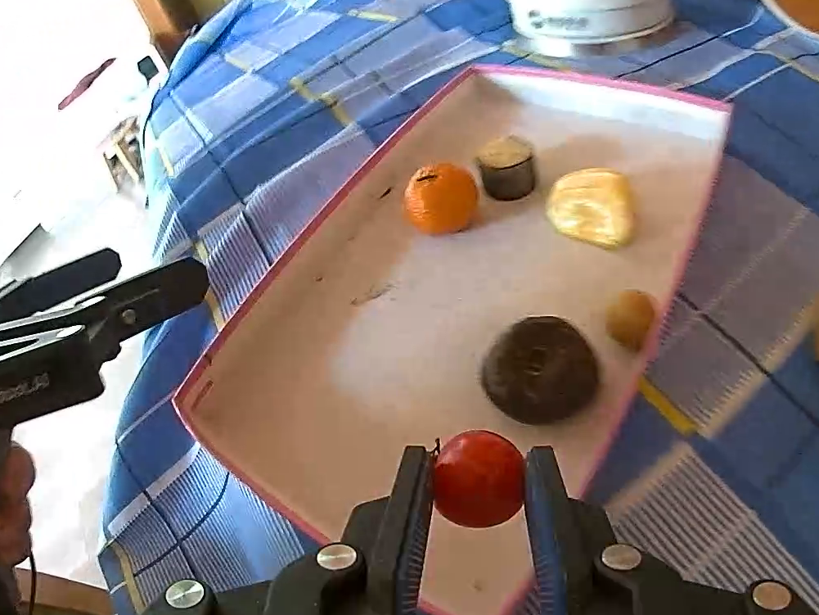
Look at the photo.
(1) Which of the two, the dark round fruit at (539,379) or the small tan fruit at (629,318), is longer in real life?
(A) the small tan fruit (B) the dark round fruit
Solution: (B) the dark round fruit
(2) Depth from the camera, the yellow peeled fruit at (591,207) as reference: is the red fruit at (480,477) closer or farther?
(A) closer (B) farther
Solution: (A) closer
(3) Which direction, right or left, would a robot push the small tan fruit at (629,318) to get it to the dark cut stub?
(A) left (B) right
Solution: (A) left
